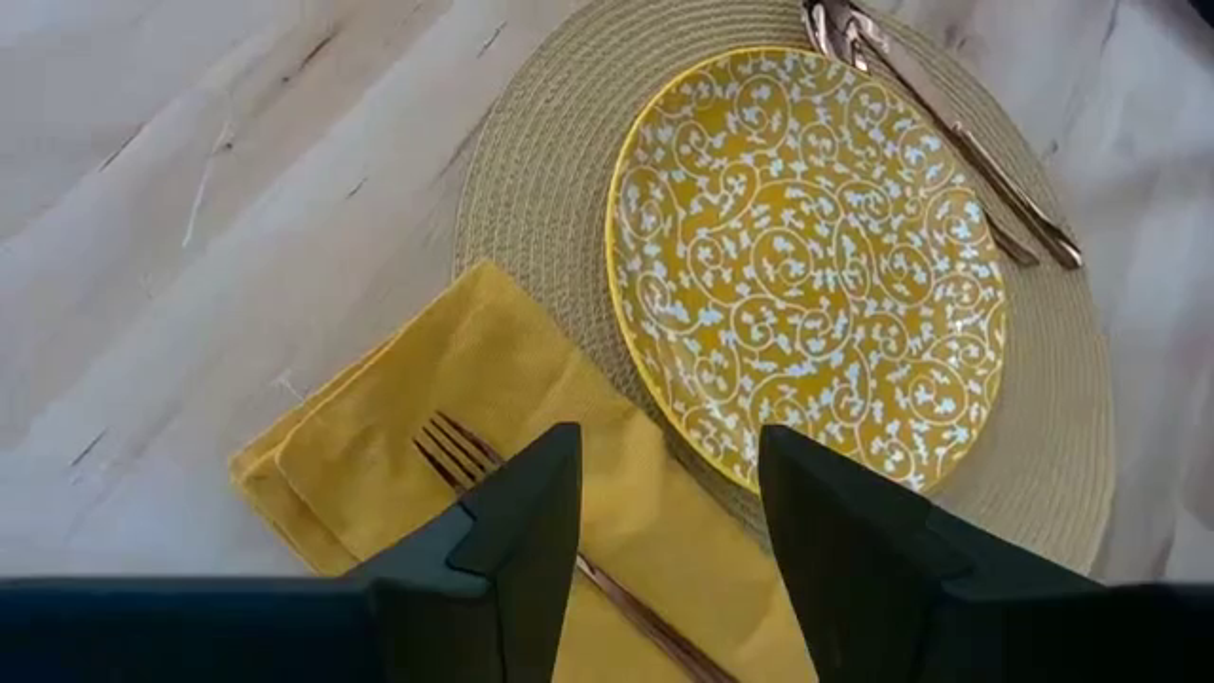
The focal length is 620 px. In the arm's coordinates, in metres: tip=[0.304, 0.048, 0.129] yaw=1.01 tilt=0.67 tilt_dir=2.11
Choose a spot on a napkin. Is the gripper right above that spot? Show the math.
Napkin: pixel (408, 477)
Where the gripper would land: (514, 478)
Gap right in the image ≈ -0.041 m
Gap up in the image ≈ -0.001 m
Image right, in the arm's axes = (cos(yaw), sin(yaw)) = (cos(1.01), sin(1.01)) = (0.532, 0.847)
Image up, in the arm's axes = (-sin(yaw), cos(yaw)) = (-0.847, 0.532)
Move = gap right × image right + gap up × image up = -0.041 × (0.532, 0.847) + (-0.001) × (-0.847, 0.532) = (-0.021, -0.035) m
Target = tip + move = (0.304, 0.048) + (-0.021, -0.035) = (0.283, 0.013) m
Distance to move = √((-0.021)² + (-0.035)²) = 0.041 m
Lined up (within 0.02 m)? 0.041 ≥ 0.02, so no
